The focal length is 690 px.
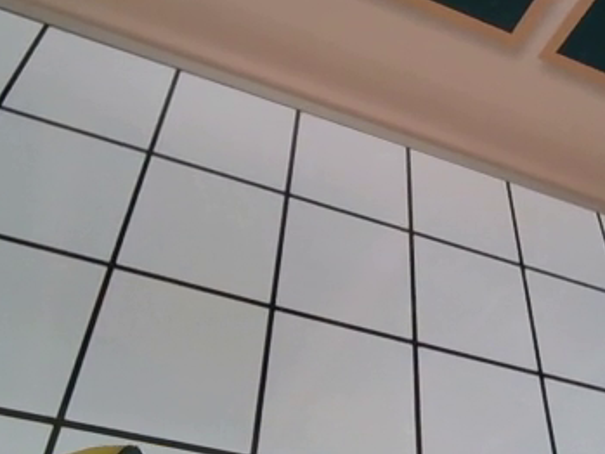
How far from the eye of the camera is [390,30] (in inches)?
21.72

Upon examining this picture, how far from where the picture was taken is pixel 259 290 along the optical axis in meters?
0.441

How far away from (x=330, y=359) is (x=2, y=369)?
0.181m

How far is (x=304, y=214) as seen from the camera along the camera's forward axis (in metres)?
0.496

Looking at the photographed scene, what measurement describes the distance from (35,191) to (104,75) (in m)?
0.124

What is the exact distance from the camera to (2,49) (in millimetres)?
501

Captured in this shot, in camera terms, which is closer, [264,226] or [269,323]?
[269,323]

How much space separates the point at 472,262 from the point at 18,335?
12.59 inches

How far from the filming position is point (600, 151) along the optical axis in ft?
2.043

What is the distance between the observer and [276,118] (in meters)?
0.552

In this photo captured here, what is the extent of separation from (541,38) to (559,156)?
13.1 centimetres

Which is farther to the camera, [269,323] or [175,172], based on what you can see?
[175,172]

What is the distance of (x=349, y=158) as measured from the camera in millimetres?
552

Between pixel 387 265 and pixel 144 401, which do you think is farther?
pixel 387 265

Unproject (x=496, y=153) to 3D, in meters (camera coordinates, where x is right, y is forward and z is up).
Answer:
(0.181, 0.625, 0.069)

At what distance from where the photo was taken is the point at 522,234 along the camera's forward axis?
1.861ft

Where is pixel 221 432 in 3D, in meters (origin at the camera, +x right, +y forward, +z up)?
(-0.043, 0.373, -0.110)

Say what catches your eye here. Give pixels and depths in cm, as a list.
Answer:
- back wall (390, 35): 55.4 cm
